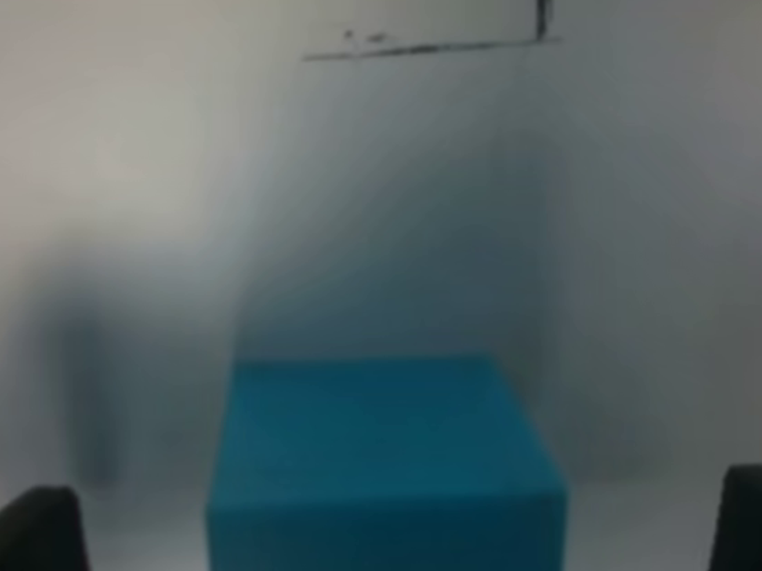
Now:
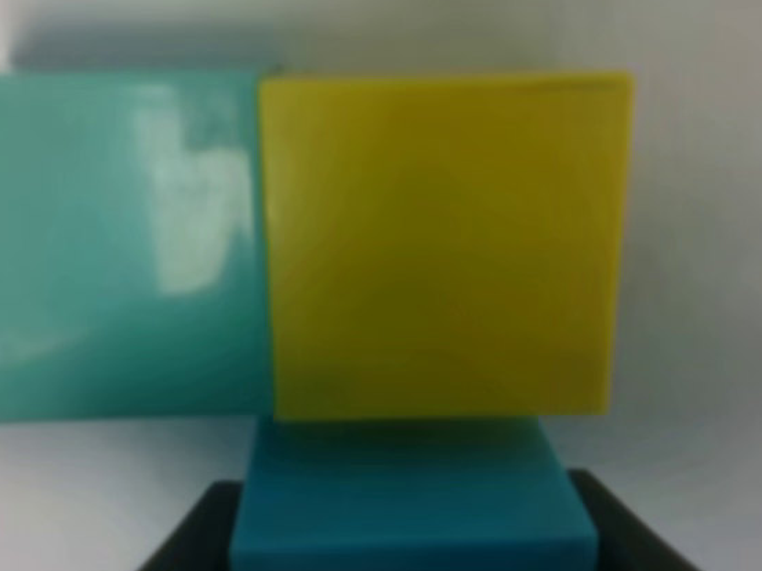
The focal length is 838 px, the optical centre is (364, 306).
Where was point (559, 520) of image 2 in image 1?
moved
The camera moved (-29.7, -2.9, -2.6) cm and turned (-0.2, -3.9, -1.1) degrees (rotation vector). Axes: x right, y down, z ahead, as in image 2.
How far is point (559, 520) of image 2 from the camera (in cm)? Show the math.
Same point in image 1: it moved, so can't triangulate
Estimated depth ≈ 11.0 cm
